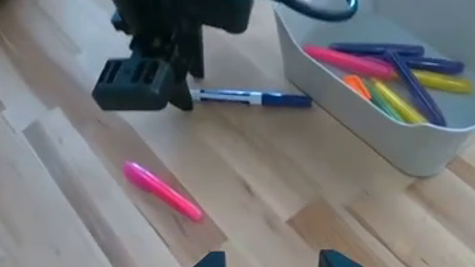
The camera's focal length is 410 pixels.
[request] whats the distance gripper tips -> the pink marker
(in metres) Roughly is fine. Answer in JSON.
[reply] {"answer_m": 0.26}
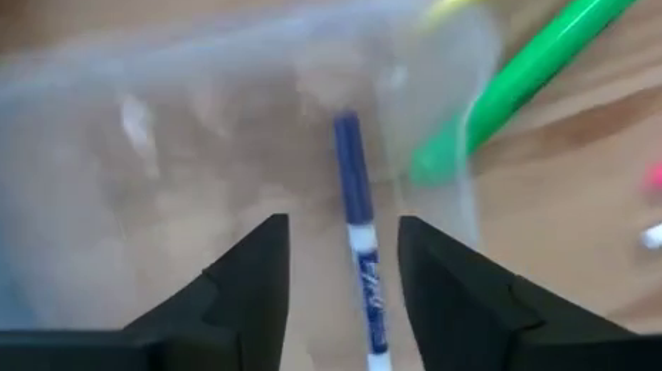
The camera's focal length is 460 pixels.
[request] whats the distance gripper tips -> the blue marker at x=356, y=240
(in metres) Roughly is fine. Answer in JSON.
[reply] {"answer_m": 0.10}
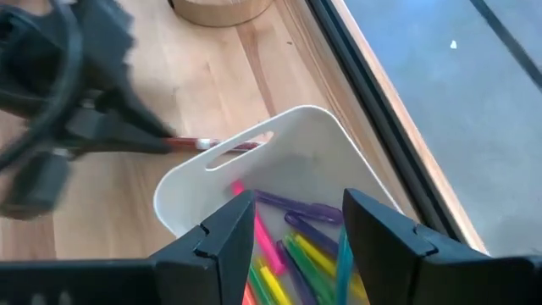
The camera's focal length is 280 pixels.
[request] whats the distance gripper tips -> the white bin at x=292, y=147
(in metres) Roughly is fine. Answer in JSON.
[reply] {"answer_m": 0.15}
